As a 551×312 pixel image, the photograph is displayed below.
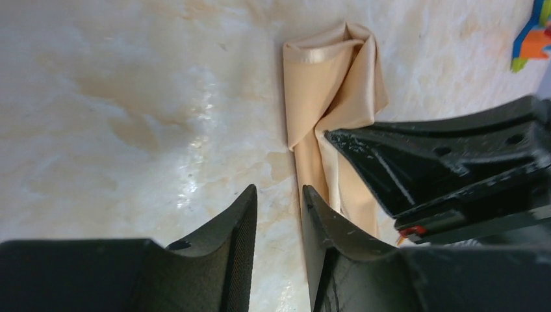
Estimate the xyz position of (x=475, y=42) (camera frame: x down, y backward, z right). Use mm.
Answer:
(-155, -379, 268)

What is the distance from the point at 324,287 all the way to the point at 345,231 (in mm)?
18

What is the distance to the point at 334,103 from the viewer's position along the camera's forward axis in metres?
0.203

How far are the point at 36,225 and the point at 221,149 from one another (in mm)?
101

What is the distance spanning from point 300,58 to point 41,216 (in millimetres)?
163

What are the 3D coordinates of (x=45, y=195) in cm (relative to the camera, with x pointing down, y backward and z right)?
(1.9, -13.2, -11.2)

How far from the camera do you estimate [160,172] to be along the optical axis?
0.536 feet

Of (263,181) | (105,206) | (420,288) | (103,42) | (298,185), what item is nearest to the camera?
(420,288)

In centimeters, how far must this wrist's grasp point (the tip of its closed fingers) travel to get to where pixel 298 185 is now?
9.4

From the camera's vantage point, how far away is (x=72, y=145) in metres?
0.132

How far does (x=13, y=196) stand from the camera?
0.124 m

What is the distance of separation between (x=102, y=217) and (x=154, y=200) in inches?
1.10

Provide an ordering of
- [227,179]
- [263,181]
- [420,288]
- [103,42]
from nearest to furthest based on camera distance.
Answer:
[420,288] → [103,42] → [227,179] → [263,181]

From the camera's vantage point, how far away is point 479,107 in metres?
0.475

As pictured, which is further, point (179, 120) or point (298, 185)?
point (298, 185)

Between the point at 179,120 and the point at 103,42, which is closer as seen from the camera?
the point at 103,42

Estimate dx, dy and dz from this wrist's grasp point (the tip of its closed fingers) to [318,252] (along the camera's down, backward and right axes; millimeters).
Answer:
(12, 59, 12)

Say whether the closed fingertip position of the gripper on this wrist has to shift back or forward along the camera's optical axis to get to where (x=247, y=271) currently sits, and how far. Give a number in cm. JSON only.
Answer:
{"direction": "back", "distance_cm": 3.9}

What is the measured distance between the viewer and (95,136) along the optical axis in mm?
137

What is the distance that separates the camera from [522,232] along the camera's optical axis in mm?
152

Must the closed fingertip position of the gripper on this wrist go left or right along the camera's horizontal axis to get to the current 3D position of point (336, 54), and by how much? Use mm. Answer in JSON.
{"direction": "right", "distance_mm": 37}

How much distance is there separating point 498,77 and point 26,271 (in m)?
0.628

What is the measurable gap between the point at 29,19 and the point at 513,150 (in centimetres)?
22.2

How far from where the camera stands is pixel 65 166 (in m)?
0.133

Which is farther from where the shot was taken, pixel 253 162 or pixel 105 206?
pixel 253 162

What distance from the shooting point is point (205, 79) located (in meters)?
0.162

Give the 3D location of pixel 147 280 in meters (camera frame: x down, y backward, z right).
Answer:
(0.016, -0.037, -0.018)
